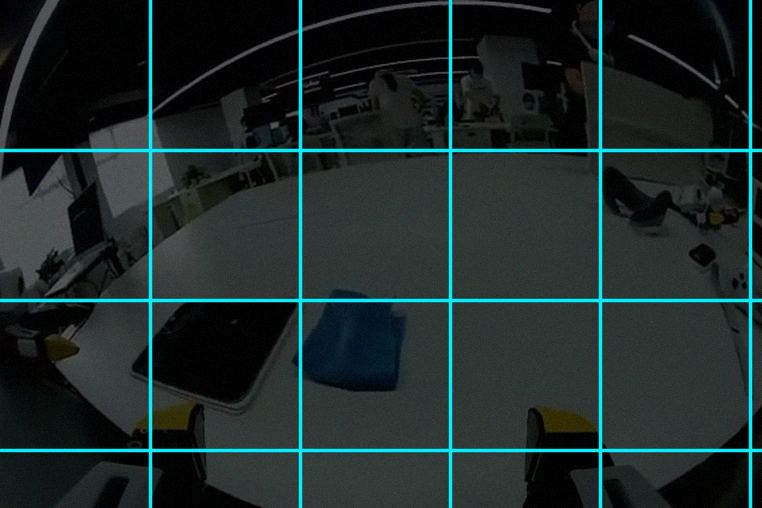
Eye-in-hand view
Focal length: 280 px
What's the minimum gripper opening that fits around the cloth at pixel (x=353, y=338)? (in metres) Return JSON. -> {"estimate_m": 0.090}
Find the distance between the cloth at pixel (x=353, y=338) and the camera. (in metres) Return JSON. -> {"estimate_m": 0.253}
